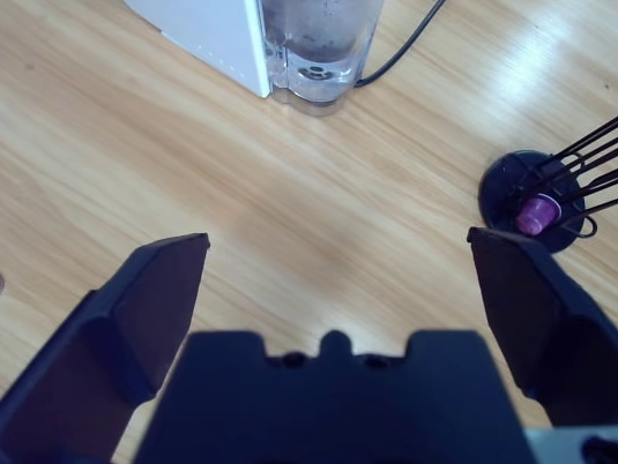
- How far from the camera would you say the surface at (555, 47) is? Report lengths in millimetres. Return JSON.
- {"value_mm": 378}
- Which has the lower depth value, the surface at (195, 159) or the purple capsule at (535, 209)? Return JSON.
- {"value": "purple capsule at (535, 209)"}
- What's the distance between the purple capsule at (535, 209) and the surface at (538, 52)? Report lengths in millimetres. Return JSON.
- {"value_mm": 211}
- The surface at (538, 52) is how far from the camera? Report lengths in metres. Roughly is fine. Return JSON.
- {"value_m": 0.38}
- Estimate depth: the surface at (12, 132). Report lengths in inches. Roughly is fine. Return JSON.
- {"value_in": 13}
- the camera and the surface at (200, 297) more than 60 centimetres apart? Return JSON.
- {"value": false}
